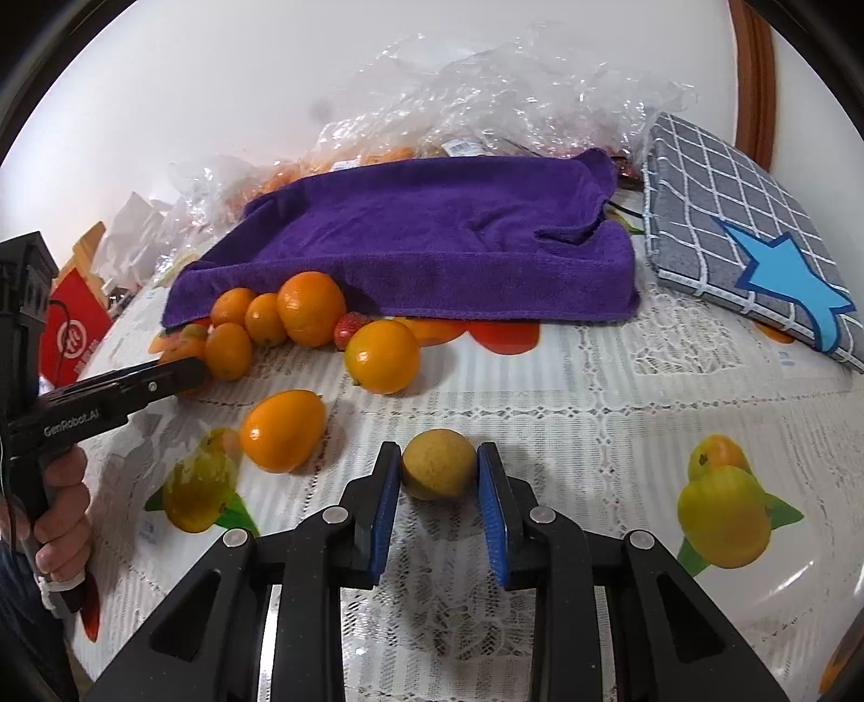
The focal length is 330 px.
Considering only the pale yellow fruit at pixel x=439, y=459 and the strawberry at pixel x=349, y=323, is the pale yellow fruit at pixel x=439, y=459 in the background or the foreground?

the foreground

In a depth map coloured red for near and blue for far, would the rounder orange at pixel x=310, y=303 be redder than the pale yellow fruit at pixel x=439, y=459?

no

